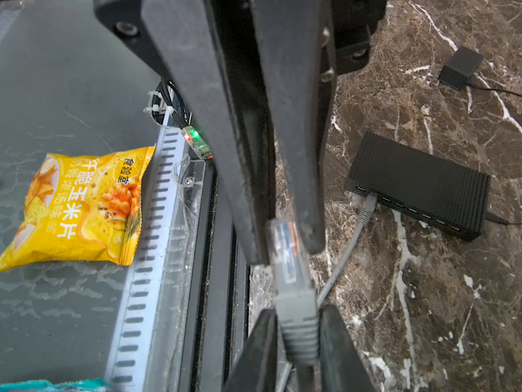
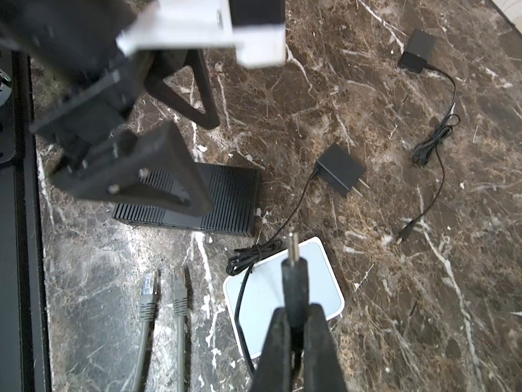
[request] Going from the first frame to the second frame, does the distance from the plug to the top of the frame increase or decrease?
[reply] increase
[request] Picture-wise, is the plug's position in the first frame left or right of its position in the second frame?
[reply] right
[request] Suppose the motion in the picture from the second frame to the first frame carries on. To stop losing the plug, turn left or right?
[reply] right
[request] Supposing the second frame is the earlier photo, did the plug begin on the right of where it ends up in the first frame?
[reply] no
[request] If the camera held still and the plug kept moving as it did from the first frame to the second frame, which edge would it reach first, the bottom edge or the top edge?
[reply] the bottom edge
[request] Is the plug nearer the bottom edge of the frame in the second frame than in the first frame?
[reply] yes
